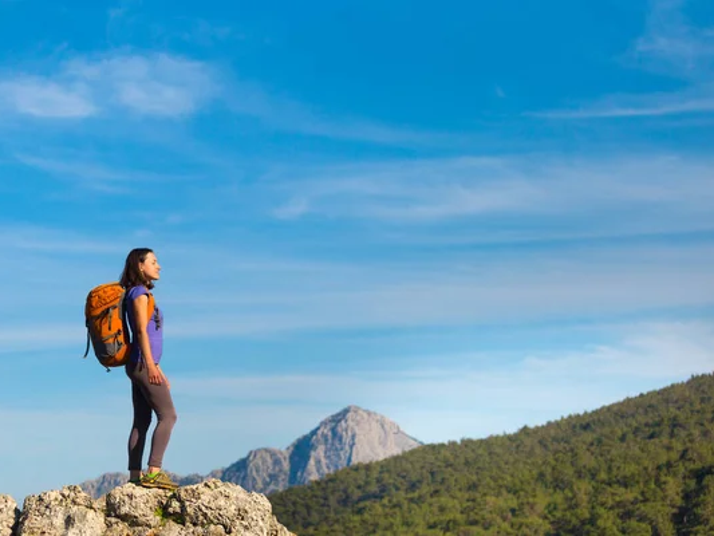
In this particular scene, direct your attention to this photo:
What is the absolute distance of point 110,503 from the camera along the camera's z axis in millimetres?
11574

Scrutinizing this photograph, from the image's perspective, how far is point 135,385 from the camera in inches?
480

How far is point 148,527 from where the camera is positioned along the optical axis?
37.6ft

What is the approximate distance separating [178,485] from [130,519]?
729 mm

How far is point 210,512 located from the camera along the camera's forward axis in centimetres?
1131

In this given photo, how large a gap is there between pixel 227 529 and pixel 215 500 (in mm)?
369

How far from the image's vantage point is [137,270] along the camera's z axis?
12.2 m

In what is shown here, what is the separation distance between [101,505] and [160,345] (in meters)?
2.05

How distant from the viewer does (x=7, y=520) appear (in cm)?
1158

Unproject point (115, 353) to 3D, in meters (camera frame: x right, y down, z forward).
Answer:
(-2.96, 1.05, 11.86)

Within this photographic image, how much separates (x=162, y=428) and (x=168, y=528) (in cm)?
131

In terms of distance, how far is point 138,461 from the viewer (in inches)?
479

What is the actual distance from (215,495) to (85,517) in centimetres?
152

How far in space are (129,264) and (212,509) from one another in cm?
324

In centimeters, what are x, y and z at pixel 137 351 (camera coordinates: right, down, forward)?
(-272, 104, 1196)

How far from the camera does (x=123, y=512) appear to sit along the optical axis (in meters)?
11.5

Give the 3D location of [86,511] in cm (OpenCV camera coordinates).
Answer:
(-319, 286, 1137)

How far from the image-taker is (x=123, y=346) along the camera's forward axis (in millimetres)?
11909
